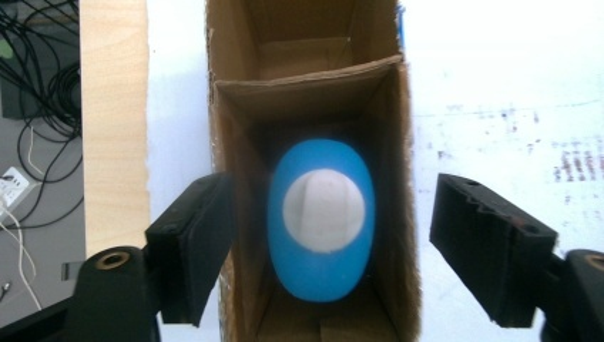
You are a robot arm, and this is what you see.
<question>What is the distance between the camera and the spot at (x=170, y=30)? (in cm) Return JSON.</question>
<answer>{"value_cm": 32.8}</answer>
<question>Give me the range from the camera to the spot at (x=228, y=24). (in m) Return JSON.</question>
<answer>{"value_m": 0.191}</answer>
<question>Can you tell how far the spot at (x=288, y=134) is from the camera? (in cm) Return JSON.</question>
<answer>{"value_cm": 29.2}</answer>
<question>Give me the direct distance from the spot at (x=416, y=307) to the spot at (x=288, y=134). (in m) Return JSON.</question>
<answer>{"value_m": 0.189}</answer>
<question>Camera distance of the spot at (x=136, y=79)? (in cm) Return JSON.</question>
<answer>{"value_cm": 33.2}</answer>
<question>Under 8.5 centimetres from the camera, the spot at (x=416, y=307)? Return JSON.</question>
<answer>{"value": false}</answer>
